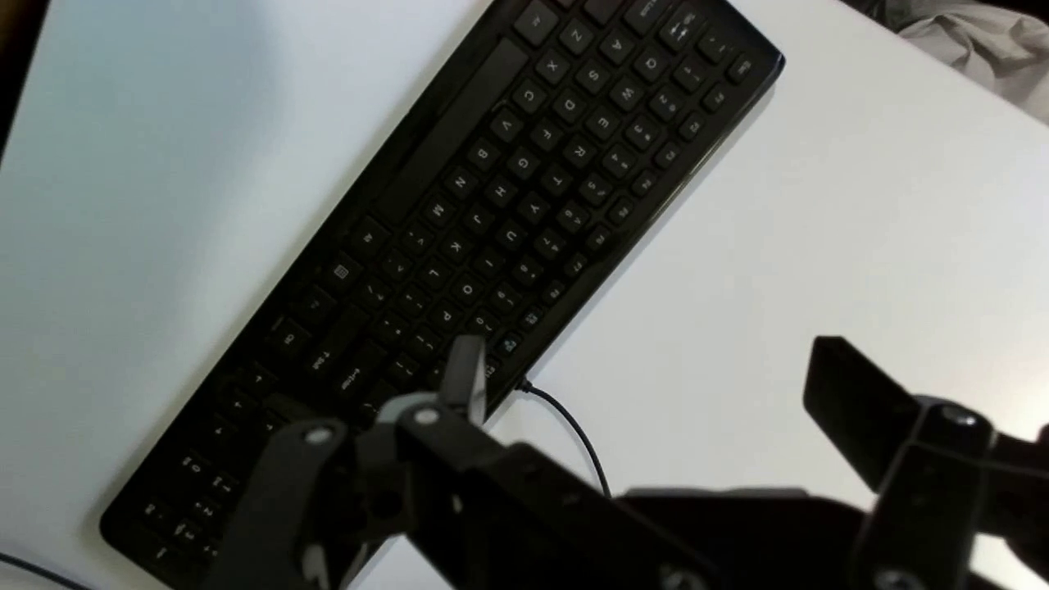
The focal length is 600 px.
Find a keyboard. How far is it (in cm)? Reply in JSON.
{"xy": [592, 93], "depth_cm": 30.0}
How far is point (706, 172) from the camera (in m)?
0.328
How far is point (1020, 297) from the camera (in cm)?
35.7
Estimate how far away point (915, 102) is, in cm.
33.0
